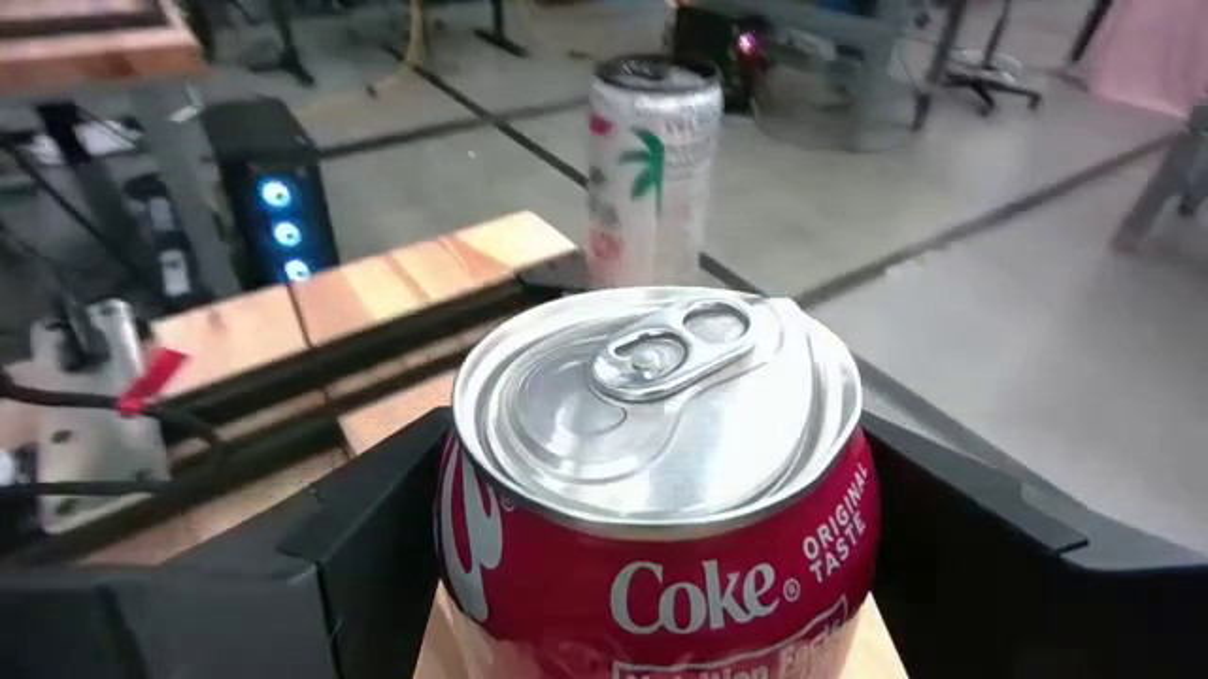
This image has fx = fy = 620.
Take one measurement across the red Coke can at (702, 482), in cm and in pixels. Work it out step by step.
Physical size ≈ 6.1 cm
Edge pixels: (440, 482), (876, 482)
Size in pixels = 876 − 440 = 436 px
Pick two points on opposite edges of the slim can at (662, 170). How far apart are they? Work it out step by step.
Physical size ≈ 5.4 cm
Edge pixels: (590, 169), (710, 172)
Size in pixels = √((710 − 590)² + (172 − 169)²) = 120 px
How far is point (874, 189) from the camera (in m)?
2.595
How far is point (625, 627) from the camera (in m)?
0.070
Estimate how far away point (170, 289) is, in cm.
145.9
